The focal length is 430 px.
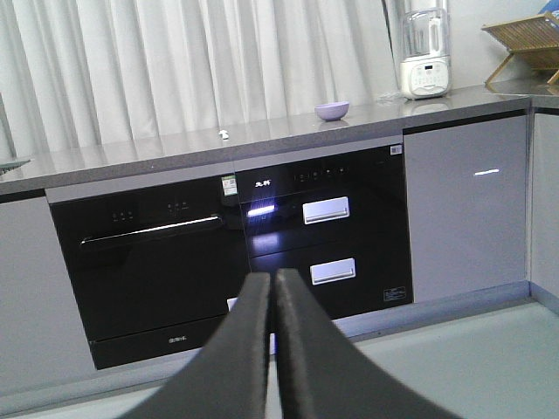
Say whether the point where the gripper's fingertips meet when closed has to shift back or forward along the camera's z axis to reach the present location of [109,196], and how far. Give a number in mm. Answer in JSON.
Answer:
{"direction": "forward", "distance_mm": 1245}

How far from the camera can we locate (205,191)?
1.414 m

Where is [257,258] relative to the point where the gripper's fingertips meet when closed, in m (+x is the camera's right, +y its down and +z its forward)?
(-0.046, 0.206, 1.382)

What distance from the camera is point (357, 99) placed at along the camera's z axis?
2041 millimetres

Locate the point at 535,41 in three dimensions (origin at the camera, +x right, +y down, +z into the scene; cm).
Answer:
(111.1, -62.8, 182.6)

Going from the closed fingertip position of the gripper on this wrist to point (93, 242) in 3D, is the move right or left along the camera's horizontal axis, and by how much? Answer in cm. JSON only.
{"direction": "left", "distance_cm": 56.4}

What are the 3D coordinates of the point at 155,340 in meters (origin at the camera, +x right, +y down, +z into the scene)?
(-0.398, 0.520, 1.514)

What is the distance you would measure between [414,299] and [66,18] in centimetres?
181.4

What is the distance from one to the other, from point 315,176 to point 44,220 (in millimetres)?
866

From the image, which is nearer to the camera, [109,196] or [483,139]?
[109,196]

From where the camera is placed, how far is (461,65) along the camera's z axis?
2076 millimetres

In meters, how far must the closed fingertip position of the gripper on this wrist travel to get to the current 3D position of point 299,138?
1.307

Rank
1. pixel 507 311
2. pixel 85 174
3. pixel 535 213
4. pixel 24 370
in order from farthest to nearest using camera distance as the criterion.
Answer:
1. pixel 507 311
2. pixel 535 213
3. pixel 24 370
4. pixel 85 174

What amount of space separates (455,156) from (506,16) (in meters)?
1.002

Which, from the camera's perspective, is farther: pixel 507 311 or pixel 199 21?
pixel 199 21

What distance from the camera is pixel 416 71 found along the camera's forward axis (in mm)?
1796

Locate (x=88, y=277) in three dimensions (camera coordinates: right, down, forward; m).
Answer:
(-0.587, 0.279, 1.406)

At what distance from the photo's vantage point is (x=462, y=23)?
2023mm

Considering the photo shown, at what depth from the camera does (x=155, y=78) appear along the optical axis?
1.895m

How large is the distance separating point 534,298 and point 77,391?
1742 millimetres

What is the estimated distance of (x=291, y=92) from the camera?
201.5 centimetres

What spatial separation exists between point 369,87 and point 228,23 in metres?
0.716

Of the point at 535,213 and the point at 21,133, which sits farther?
the point at 21,133

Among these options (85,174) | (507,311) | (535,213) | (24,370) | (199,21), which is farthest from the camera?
(199,21)

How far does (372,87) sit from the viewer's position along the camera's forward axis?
206.2cm

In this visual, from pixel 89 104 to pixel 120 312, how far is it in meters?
0.970

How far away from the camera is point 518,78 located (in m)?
2.066
